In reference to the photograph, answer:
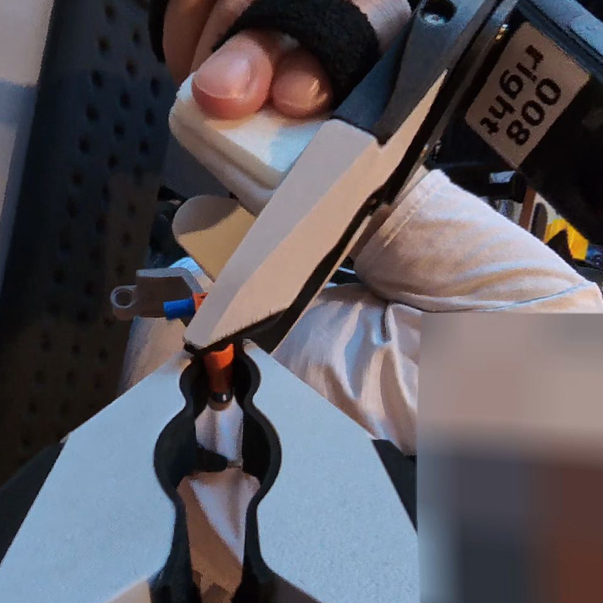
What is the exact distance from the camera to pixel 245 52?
0.473 ft

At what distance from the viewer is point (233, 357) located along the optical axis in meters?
0.13

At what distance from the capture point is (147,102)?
14.54 inches

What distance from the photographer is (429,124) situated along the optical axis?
180 mm

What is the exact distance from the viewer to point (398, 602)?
6.3 centimetres

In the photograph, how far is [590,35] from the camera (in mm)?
197

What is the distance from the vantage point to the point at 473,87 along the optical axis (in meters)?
0.22

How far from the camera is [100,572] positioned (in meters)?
0.06

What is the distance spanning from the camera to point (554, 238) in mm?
1911

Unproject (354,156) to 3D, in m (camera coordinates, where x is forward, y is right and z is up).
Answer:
(0.129, 0.010, 0.032)
